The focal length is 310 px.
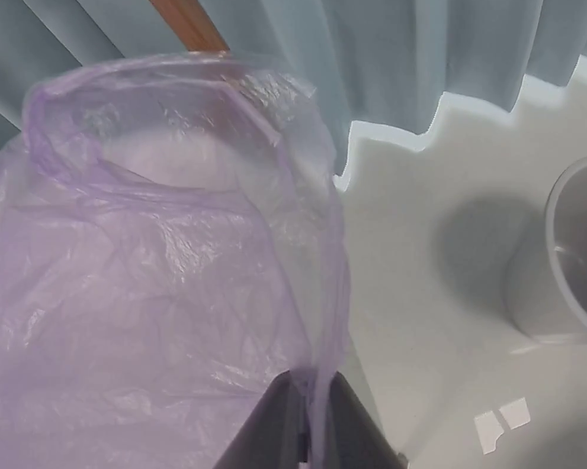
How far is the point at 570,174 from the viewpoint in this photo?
271 millimetres

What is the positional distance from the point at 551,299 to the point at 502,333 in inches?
8.11

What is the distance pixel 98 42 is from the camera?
0.28m

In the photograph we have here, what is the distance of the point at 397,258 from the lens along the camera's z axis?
545 millimetres

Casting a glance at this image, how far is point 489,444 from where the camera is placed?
38.3 centimetres

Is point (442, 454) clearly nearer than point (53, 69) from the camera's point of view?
No

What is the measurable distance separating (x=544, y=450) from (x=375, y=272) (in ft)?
1.42

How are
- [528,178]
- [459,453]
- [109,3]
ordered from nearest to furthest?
1. [109,3]
2. [459,453]
3. [528,178]

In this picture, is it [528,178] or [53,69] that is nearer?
[53,69]

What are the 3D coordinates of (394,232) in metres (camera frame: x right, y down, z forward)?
(0.191, -0.003, 0.564)

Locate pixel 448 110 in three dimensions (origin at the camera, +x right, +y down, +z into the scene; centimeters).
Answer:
(35.4, -28.2, 61.9)

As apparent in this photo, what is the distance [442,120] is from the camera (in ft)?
2.03

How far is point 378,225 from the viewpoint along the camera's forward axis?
580 mm

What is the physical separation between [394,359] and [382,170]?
14.62 inches

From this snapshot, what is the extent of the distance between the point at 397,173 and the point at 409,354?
0.35 metres

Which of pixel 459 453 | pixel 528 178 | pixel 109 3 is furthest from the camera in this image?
pixel 528 178

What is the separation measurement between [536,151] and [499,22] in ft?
0.97

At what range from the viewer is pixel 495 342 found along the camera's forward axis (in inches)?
17.25

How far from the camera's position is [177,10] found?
0.476 feet

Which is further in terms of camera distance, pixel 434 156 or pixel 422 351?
pixel 434 156

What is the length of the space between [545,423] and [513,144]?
0.54m

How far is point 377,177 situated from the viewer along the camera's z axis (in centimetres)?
61.6

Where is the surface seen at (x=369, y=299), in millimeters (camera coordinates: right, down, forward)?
(135, 118, 536)
